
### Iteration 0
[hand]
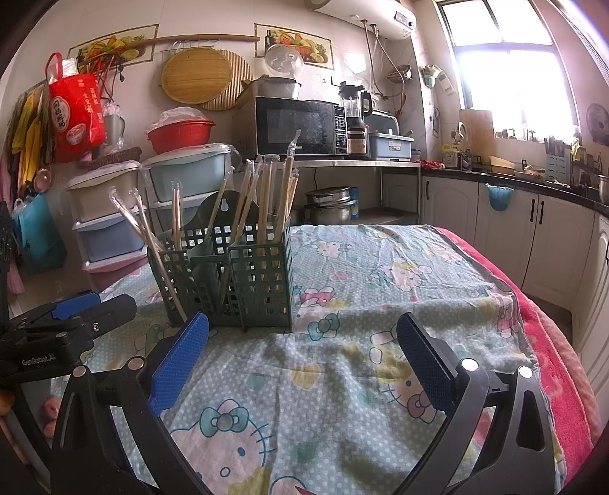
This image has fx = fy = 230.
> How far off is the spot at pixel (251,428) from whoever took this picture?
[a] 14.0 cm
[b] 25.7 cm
[a]
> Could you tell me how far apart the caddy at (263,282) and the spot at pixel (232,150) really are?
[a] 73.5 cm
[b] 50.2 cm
[a]

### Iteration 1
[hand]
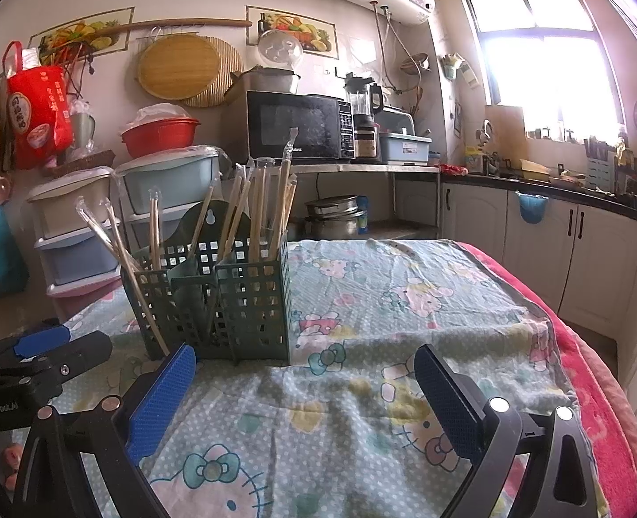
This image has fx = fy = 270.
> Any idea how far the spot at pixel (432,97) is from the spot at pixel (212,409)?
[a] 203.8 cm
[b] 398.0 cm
[a]
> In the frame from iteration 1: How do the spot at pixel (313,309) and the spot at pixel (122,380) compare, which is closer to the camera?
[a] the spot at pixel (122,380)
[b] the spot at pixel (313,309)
[a]
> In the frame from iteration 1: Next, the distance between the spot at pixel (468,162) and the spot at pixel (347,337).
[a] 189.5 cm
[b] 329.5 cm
[a]
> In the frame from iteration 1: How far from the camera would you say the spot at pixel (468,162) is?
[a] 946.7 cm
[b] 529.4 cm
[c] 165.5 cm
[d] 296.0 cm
[c]
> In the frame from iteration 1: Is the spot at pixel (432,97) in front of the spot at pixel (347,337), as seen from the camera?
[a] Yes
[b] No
[b]
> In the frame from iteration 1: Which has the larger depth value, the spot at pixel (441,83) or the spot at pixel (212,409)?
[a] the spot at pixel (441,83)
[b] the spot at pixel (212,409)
[a]
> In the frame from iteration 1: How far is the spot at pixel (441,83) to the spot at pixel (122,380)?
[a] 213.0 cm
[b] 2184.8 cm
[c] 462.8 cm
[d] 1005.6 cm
[a]
